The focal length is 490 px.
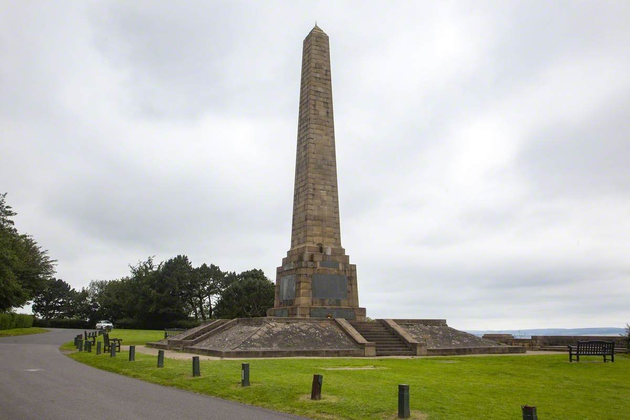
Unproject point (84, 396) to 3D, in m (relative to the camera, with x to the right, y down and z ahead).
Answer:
(-5.44, 4.41, 11.54)

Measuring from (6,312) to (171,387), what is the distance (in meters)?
50.4

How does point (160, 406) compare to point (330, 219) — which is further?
point (330, 219)

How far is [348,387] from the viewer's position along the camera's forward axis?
38.4 feet

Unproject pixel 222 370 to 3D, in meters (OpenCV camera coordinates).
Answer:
(-2.80, 4.90, 14.86)

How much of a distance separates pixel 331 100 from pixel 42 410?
2432cm

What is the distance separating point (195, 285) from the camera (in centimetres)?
6856

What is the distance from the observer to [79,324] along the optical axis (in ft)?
259

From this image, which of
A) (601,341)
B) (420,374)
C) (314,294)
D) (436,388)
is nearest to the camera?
(436,388)

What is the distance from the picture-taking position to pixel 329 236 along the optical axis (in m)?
28.5

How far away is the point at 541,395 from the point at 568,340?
20683 millimetres

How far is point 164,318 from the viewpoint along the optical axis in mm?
63875

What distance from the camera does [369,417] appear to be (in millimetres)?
9109

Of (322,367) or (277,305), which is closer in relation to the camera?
(322,367)

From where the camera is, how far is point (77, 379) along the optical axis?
1471 cm

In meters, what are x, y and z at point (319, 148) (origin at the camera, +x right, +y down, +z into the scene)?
(0.27, -3.66, 29.23)

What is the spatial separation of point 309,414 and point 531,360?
13.5m

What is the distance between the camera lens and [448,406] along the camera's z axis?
9695mm

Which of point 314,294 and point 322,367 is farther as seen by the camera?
point 314,294

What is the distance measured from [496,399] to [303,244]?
18.2 metres

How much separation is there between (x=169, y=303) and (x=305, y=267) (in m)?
41.9

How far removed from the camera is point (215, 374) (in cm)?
1412

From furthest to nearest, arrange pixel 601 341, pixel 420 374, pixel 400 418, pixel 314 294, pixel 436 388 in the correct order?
pixel 314 294 → pixel 601 341 → pixel 420 374 → pixel 436 388 → pixel 400 418
